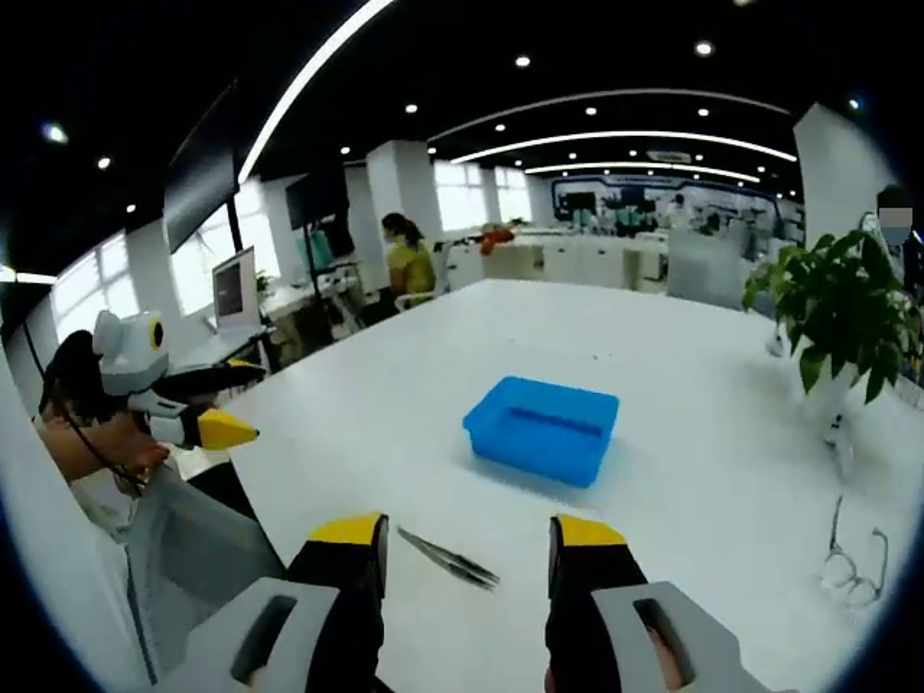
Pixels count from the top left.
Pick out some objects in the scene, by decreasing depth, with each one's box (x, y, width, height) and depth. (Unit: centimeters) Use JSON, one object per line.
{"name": "black monitor", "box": [565, 192, 31, 22], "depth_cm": 472.7}
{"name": "black monitor", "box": [621, 185, 24, 21], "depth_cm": 413.9}
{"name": "green potted plant", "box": [256, 271, 15, 29], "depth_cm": 252.3}
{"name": "black monitor", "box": [286, 160, 63, 70], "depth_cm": 146.6}
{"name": "gray mesh chair", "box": [667, 232, 77, 78], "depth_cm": 118.3}
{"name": "laptop", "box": [178, 247, 88, 118], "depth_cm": 71.5}
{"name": "blue plastic tray", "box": [463, 375, 156, 113], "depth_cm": 38.4}
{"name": "metal tweezers", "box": [397, 527, 103, 63], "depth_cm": 24.0}

